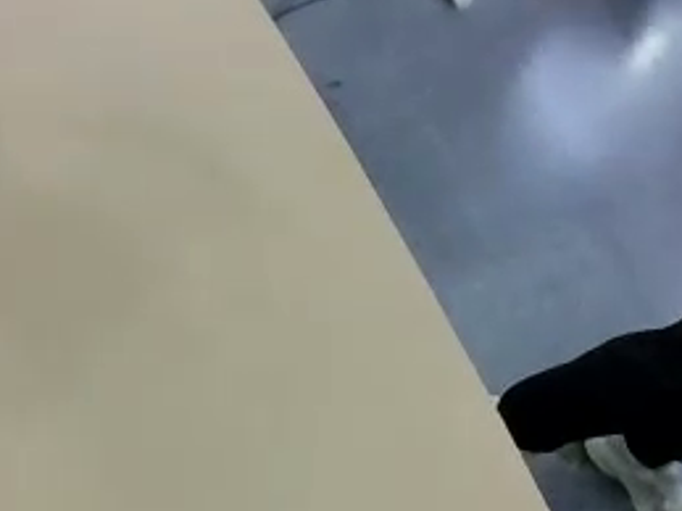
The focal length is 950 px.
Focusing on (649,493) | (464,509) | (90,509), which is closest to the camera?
(90,509)

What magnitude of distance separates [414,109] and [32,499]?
1766mm

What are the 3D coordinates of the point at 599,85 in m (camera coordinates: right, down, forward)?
(0.720, -0.483, 2.582)

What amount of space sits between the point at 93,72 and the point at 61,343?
0.287 meters

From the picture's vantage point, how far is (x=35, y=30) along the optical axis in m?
0.874

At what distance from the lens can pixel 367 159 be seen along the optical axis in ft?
7.021

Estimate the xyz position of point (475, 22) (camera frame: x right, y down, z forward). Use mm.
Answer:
(372, -635, 2540)

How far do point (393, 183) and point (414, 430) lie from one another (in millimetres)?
1385

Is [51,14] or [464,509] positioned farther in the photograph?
[51,14]

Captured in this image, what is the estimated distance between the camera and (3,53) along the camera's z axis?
848mm

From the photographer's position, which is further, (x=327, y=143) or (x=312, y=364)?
(x=327, y=143)

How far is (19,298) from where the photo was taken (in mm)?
723

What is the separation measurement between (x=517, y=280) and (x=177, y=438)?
1486mm

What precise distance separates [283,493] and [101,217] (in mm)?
277

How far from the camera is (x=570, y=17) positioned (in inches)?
106.80

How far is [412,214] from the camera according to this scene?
2.095 metres

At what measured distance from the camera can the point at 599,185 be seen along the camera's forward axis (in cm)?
236.1

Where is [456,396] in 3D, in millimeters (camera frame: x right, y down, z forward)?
(101, 118, 811)

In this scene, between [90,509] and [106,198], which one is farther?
[106,198]

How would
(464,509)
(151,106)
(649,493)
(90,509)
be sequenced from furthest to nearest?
1. (649,493)
2. (151,106)
3. (464,509)
4. (90,509)

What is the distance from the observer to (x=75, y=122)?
83.0 cm

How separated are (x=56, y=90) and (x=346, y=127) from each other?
4.485ft

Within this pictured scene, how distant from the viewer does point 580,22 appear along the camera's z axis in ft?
8.920
